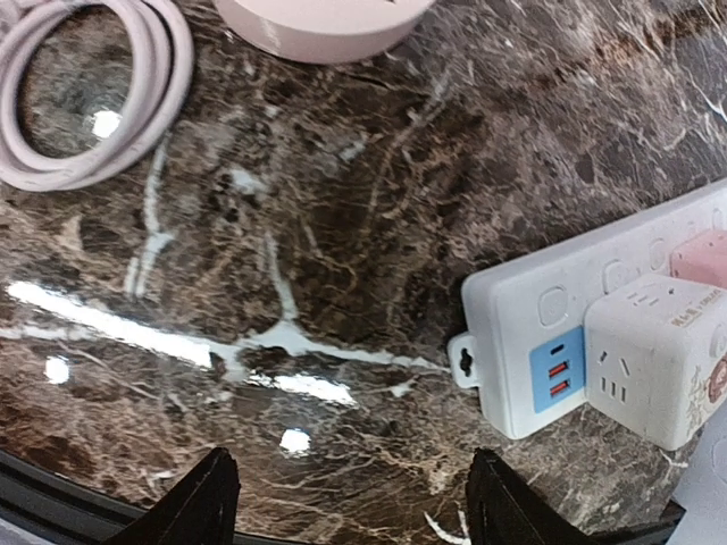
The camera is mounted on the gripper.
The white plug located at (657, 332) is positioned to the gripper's right.
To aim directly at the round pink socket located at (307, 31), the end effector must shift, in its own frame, up.
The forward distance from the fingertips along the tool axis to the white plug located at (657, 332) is 31 mm.
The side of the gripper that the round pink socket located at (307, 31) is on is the left.
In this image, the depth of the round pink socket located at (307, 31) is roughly 119 mm.
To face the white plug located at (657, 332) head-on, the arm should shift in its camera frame up.
